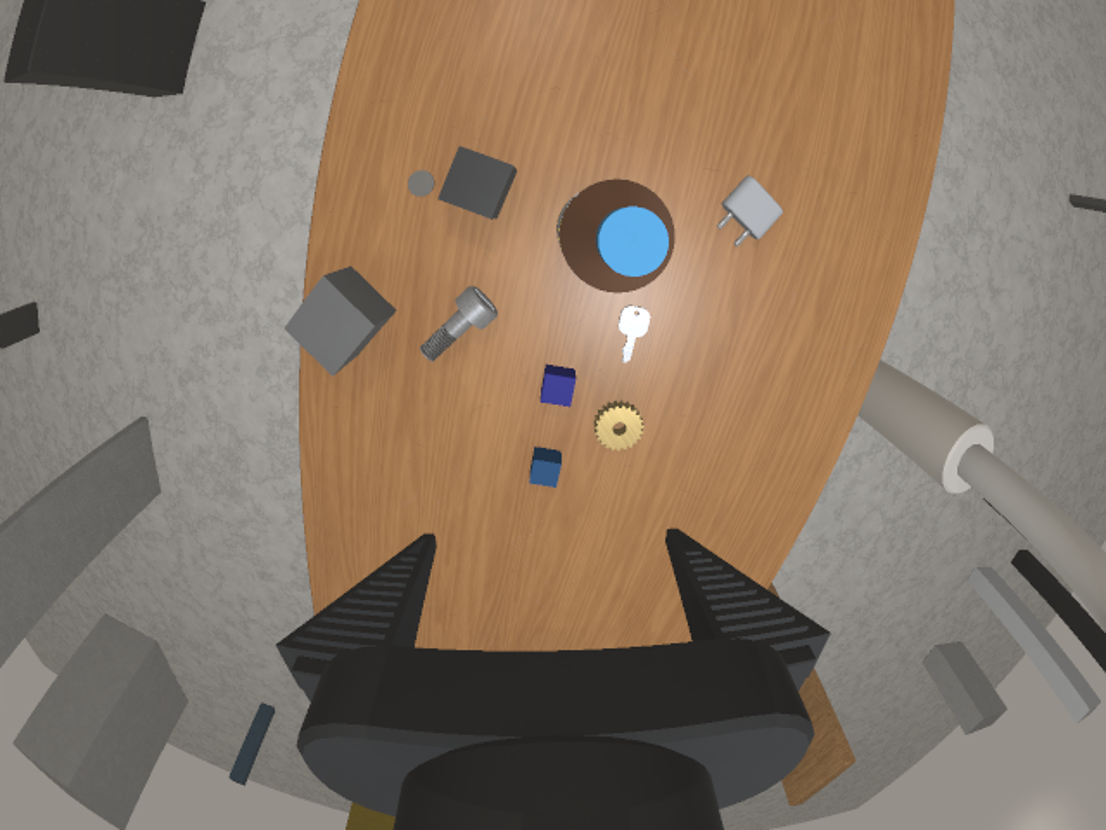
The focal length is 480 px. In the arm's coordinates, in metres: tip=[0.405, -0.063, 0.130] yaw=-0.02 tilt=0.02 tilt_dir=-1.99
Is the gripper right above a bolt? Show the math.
Bolt: pixel (467, 315)
Where the gripper would land: (549, 353)
Error right in the picture ≈ -0.058 m
Error up in the picture ≈ 0.038 m
Picture right, in the arm's axes = (cos(yaw), sin(yaw)) = (cos(-0.02), sin(-0.02)) = (1.000, -0.020)
Picture up, in the arm's axes = (-sin(yaw), cos(yaw)) = (0.020, 1.000)
Move = error right × picture right + error up × picture up = -0.058 × (1.000, -0.020) + 0.038 × (0.020, 1.000) = (-0.057, 0.039) m
New position = tip + move = (0.405, -0.063) + (-0.057, 0.039) = (0.348, -0.024) m
Distance to move = √((-0.057)² + 0.039²) = 0.069 m
Lined up (within 0.02 m)? 0.069 ≥ 0.02, so no
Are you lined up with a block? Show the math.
Block: pixel (559, 384)
Where the gripper would land: (549, 353)
Error right in the picture ≈ 0.006 m
Error up in the picture ≈ -0.017 m
Picture right, in the arm's axes = (cos(yaw), sin(yaw)) = (cos(-0.02), sin(-0.02)) = (1.000, -0.020)
Picture up, in the arm's axes = (-sin(yaw), cos(yaw)) = (0.020, 1.000)
Move = error right × picture right + error up × picture up = 0.006 × (1.000, -0.020) + (-0.017) × (0.020, 1.000) = (0.006, -0.017) m
New position = tip + move = (0.405, -0.063) + (0.006, -0.017) = (0.411, -0.080) m
Distance to move = √(0.006² + (-0.017)²) = 0.018 m
Lined up (within 0.02 m)? 0.018 < 0.02, so yes
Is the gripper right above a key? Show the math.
Key: pixel (633, 327)
Where the gripper would land: (549, 353)
Error right in the picture ≈ 0.064 m
Error up in the picture ≈ 0.021 m
Picture right, in the arm's axes = (cos(yaw), sin(yaw)) = (cos(-0.02), sin(-0.02)) = (1.000, -0.020)
Picture up, in the arm's axes = (-sin(yaw), cos(yaw)) = (0.020, 1.000)
Move = error right × picture right + error up × picture up = 0.064 × (1.000, -0.020) + 0.021 × (0.020, 1.000) = (0.064, 0.020) m
New position = tip + move = (0.405, -0.063) + (0.064, 0.020) = (0.469, -0.043) m
Distance to move = √(0.064² + 0.020²) = 0.067 m
Lined up (within 0.02 m)? 0.067 ≥ 0.02, so no
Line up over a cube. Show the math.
Cube: pixel (477, 182)
Where the gripper would land: (549, 353)
Error right in the picture ≈ -0.046 m
Error up in the picture ≈ 0.130 m
Picture right, in the arm's axes = (cos(yaw), sin(yaw)) = (cos(-0.02), sin(-0.02)) = (1.000, -0.020)
Picture up, in the arm's axes = (-sin(yaw), cos(yaw)) = (0.020, 1.000)
Move = error right × picture right + error up × picture up = -0.046 × (1.000, -0.020) + 0.130 × (0.020, 1.000) = (-0.043, 0.131) m
New position = tip + move = (0.405, -0.063) + (-0.043, 0.131) = (0.362, 0.068) m
Distance to move = √((-0.043)² + 0.131²) = 0.138 m
Lined up before the move (within 0.02 m)? 0.138 ≥ 0.02, so no
